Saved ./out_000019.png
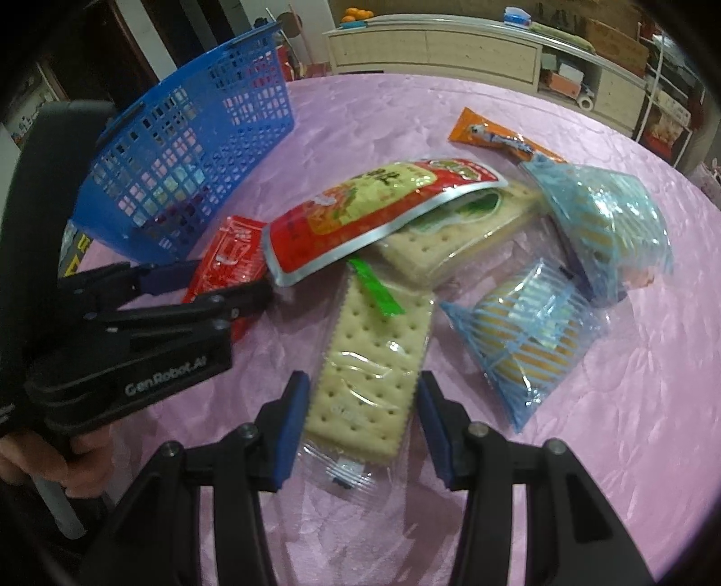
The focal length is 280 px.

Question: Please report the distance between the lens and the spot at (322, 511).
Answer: approx. 0.097 metres

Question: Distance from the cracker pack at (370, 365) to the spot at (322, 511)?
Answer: approx. 0.071 metres

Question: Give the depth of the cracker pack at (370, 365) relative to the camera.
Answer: approx. 0.114 metres

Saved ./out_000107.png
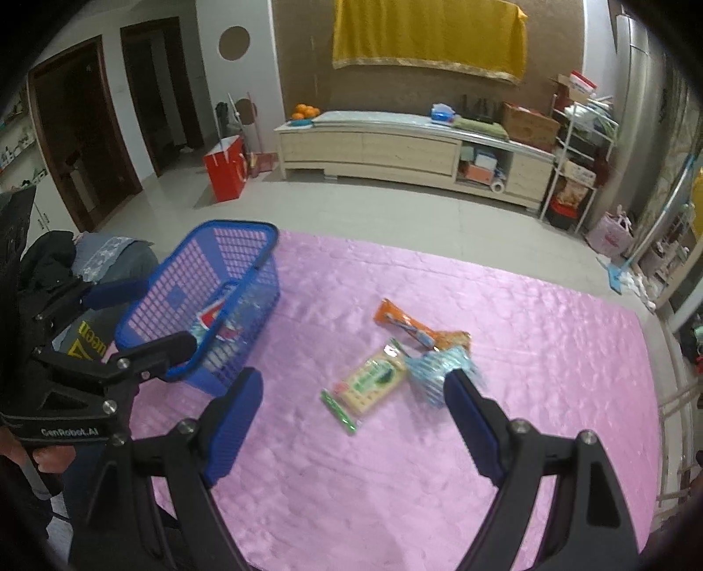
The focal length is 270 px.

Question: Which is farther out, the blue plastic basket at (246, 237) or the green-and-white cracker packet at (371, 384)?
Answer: the blue plastic basket

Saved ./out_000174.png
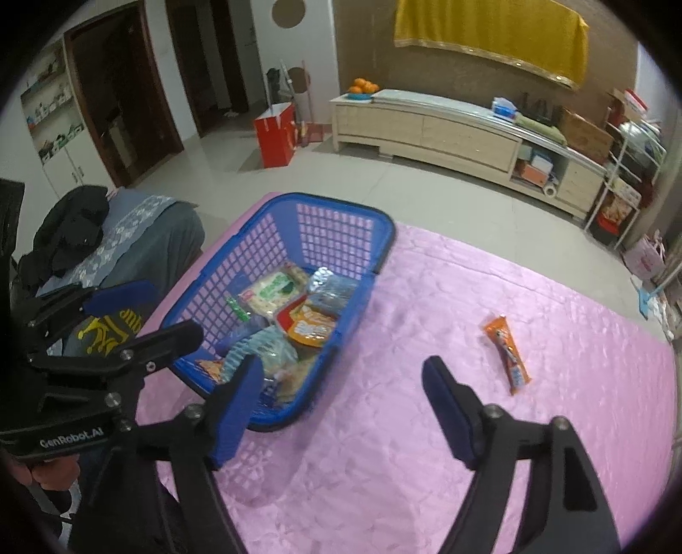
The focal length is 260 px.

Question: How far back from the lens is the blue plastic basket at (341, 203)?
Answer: approx. 0.299 metres

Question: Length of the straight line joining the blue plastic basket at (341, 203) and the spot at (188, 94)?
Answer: approx. 2.810 metres

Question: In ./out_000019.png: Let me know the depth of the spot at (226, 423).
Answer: approx. 0.120 metres

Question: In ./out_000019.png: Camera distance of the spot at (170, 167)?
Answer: approx. 0.145 metres

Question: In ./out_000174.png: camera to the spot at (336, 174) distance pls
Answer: approx. 1.331 metres

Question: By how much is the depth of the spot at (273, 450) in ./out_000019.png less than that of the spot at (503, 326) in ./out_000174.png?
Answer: 0.230 metres

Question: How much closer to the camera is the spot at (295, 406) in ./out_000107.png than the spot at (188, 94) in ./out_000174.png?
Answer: 1.410 metres

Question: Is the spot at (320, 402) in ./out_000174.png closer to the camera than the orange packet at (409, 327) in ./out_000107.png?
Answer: yes

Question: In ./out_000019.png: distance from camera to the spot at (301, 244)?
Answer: approx. 0.134 metres

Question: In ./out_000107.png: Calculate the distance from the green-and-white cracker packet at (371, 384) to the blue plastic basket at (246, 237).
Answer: approx. 0.280 metres

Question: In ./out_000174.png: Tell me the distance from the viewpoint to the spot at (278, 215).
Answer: approx. 0.328 metres

